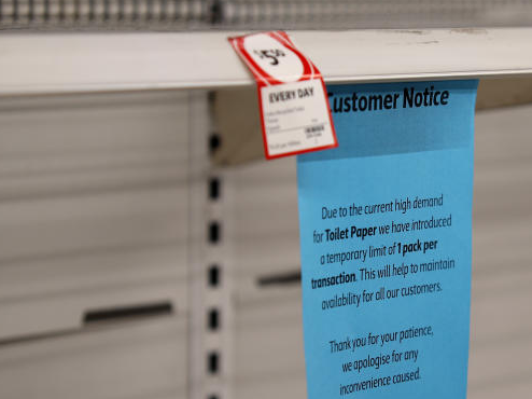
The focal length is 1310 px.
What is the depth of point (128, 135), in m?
1.220
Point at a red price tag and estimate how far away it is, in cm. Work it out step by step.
Pixel: (287, 95)
Opposite edges: (260, 33), (311, 150)
Apparent size = √((311 − 260)² + (150 − 33)²) = 128 px
Actual size ≈ 8.8 cm
Distance = focal length × actual size / apparent size = 1310 × 8.8 / 128 = 90.1 cm
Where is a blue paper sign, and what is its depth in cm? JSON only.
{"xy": [389, 274], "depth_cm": 102.5}
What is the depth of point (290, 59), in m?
0.913
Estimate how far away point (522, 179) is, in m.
1.430
